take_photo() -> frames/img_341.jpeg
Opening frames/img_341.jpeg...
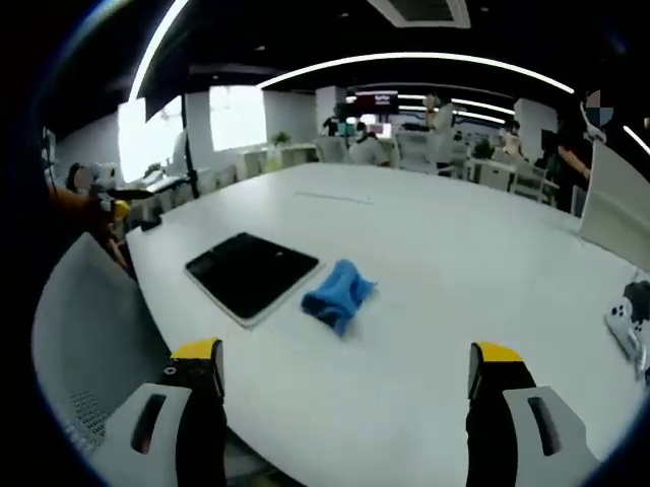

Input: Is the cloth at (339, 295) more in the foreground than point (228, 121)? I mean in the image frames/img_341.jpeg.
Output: yes
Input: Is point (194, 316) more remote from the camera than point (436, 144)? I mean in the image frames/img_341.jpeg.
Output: no
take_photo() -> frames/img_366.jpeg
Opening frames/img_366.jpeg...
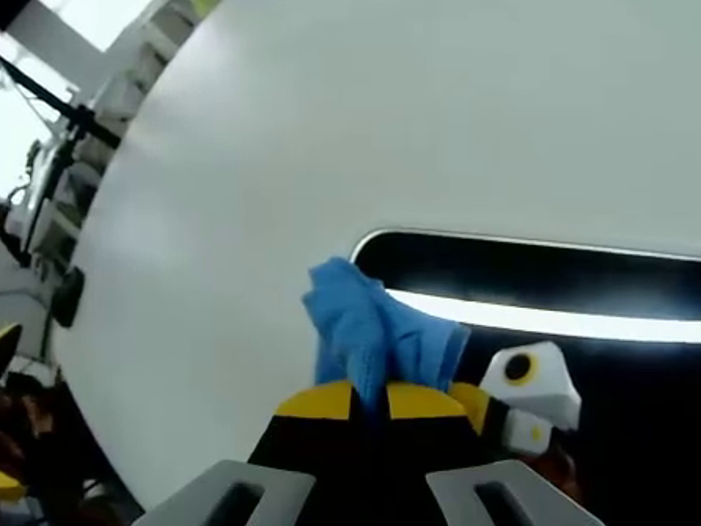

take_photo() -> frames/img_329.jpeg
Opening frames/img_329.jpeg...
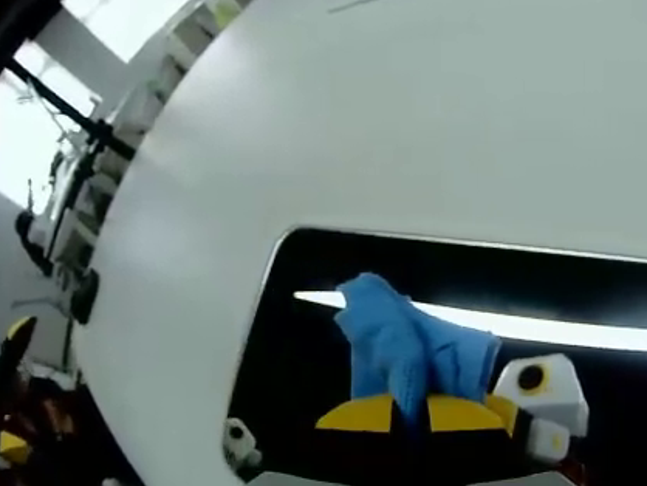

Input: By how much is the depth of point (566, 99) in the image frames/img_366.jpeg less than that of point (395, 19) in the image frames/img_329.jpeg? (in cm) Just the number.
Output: 13.3
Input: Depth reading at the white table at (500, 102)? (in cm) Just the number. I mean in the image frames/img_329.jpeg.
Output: 16.1
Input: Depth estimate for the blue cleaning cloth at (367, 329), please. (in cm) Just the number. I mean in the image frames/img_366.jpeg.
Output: 11.3
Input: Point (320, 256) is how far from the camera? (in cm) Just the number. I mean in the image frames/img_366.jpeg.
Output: 17.7
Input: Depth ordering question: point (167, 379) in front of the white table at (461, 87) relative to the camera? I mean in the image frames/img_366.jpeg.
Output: no
